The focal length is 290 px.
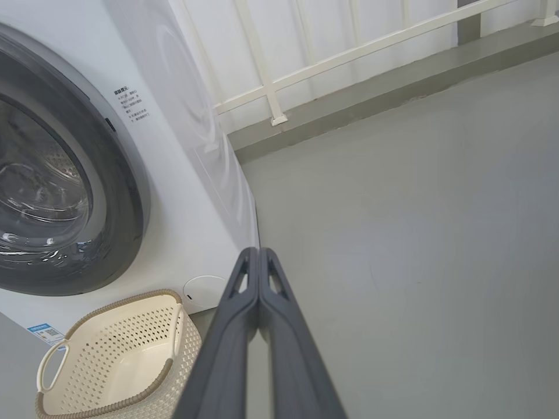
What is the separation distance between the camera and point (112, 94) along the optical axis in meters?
0.359

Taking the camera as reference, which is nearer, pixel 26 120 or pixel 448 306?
pixel 26 120

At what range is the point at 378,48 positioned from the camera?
1168 millimetres

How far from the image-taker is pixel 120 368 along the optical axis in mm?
600

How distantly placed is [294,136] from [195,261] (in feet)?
2.688

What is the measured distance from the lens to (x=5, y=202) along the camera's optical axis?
0.463 meters

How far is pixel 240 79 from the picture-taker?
1145mm

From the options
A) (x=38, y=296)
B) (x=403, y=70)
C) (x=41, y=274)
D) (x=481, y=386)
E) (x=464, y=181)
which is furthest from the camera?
(x=403, y=70)

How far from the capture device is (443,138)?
0.913 m

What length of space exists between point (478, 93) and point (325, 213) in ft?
2.489

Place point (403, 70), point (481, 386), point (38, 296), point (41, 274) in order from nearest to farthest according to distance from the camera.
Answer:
point (481, 386)
point (41, 274)
point (38, 296)
point (403, 70)

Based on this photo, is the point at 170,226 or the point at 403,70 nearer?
the point at 170,226

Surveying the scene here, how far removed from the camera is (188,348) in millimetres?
485

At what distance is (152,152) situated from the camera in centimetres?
40.9

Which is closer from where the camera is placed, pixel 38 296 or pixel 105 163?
pixel 105 163

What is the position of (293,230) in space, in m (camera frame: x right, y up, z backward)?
(0.038, -0.059, -0.783)

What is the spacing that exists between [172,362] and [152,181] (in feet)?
0.929

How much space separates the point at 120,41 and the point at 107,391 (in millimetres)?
660

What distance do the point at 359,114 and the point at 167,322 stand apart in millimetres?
1043

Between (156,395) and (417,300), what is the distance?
0.453 metres

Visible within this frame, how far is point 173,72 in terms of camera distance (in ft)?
1.587

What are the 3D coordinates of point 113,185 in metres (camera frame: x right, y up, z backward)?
(-0.234, 0.034, -0.384)

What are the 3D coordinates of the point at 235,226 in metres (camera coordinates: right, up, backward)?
(-0.086, -0.035, -0.564)
